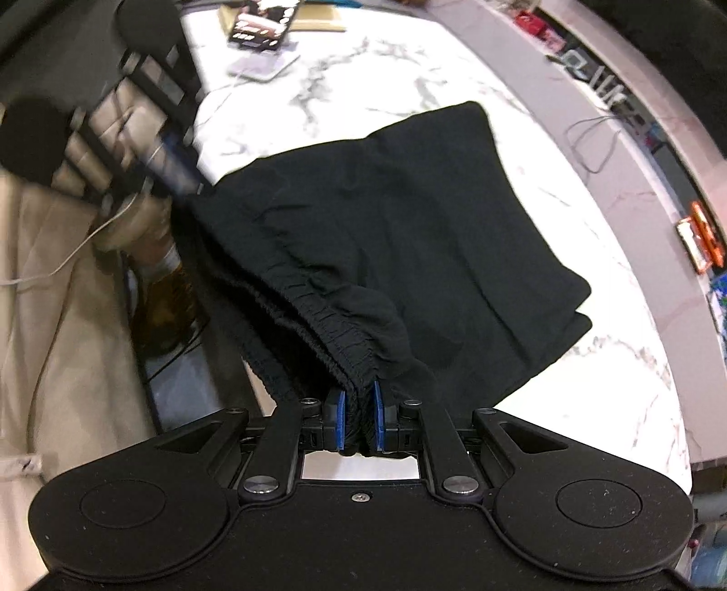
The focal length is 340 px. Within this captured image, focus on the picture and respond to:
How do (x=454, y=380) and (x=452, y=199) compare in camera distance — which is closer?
(x=454, y=380)

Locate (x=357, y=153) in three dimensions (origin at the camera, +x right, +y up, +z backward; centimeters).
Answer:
(-0.7, 15.4, -31.3)

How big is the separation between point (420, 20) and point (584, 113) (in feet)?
3.258

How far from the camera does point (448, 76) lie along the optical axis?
49.0cm

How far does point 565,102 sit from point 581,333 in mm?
1420

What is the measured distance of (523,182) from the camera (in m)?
0.423

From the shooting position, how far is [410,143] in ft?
1.117

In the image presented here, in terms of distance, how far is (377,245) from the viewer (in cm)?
28.9

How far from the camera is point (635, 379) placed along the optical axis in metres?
0.365

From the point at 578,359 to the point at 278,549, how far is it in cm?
40.1

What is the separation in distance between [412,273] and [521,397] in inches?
6.41

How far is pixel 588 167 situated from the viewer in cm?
118.6

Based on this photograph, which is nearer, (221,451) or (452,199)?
(221,451)

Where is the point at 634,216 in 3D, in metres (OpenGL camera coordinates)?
(1.128, 0.380, -1.039)

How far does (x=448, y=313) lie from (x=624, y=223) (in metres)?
1.363

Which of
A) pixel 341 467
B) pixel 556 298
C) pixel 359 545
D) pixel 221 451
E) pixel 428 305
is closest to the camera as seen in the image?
pixel 359 545

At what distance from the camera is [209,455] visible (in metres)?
0.063

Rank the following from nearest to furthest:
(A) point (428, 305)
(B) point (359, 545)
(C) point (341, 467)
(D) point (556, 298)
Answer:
1. (B) point (359, 545)
2. (C) point (341, 467)
3. (A) point (428, 305)
4. (D) point (556, 298)

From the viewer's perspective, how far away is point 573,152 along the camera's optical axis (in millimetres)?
1218

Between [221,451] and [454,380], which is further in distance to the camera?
[454,380]

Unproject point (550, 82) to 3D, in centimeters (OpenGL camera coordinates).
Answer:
(88.2, 106.6, -115.8)

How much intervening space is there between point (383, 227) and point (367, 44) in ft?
1.401

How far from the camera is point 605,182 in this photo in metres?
1.133
